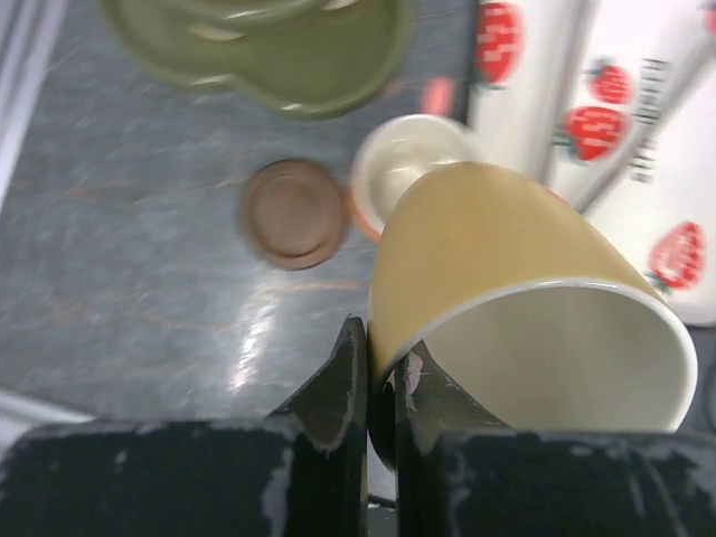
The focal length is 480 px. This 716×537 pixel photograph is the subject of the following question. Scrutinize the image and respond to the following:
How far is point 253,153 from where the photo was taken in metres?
0.402

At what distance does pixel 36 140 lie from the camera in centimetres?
39.9

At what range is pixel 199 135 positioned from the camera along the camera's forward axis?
1.315 ft

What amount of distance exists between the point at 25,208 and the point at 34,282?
59 mm

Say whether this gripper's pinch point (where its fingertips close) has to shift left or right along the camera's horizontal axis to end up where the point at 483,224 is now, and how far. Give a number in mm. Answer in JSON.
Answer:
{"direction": "right", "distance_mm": 25}

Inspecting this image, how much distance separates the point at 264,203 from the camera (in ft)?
1.316

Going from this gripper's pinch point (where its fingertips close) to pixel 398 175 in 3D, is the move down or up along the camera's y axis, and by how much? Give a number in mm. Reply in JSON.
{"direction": "up", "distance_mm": 79}

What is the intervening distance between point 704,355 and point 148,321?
0.484 meters

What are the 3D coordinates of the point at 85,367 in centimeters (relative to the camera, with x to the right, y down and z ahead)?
(-22.0, 8.0, 40.5)

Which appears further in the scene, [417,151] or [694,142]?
[694,142]

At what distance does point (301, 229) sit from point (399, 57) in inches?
6.33

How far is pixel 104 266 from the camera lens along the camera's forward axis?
403 millimetres

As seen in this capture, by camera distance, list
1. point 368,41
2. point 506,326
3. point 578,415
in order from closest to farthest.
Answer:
point 578,415, point 506,326, point 368,41

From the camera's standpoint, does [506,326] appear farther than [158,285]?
No

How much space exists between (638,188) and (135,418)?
46.7cm

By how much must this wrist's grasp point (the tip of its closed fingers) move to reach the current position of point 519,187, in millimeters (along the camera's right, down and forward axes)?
(42, -44, -2)

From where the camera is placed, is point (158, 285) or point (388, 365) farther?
point (158, 285)

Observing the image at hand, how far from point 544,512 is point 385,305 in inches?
3.72

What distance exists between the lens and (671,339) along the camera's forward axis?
11.0cm

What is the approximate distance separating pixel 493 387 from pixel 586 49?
0.362 meters

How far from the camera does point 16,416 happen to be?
405mm

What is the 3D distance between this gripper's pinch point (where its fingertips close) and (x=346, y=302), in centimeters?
25.8

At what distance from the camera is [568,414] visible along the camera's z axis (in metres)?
0.144

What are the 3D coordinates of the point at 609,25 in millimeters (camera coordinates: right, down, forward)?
(215, -209, 398)

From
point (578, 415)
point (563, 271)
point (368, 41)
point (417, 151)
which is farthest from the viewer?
point (368, 41)

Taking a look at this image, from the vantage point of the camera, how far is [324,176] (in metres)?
0.401

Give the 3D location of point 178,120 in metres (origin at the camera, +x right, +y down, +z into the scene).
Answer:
(-0.144, -0.120, 0.400)
